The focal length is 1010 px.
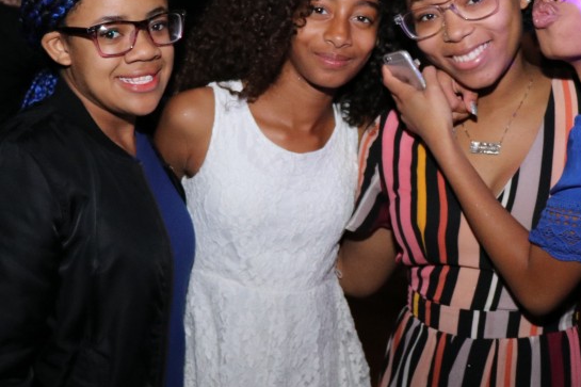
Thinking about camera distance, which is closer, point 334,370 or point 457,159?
point 457,159

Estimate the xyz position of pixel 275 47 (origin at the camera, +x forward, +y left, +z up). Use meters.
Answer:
(1.87, 0.03, 0.27)

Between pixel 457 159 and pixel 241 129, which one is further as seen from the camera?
pixel 241 129

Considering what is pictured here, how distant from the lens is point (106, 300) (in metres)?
1.44

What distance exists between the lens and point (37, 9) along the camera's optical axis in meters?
1.50

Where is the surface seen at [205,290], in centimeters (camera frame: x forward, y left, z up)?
(188, 16, -18)

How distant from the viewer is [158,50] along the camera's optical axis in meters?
1.54

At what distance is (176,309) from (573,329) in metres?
0.68

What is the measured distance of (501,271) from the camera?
154 centimetres

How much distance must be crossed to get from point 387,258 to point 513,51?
19.3 inches

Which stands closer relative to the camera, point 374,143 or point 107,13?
point 107,13

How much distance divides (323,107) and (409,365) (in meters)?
0.52

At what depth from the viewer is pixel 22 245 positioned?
136cm

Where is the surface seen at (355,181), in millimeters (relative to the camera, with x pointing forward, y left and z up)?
(1931, -125, 22)

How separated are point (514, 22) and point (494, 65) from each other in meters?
0.08

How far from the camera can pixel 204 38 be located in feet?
6.56

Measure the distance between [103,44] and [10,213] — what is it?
0.97 feet

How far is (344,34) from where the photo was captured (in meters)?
1.84

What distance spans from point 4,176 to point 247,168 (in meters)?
0.56

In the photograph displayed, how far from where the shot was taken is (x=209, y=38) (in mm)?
1981

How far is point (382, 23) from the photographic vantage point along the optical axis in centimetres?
192
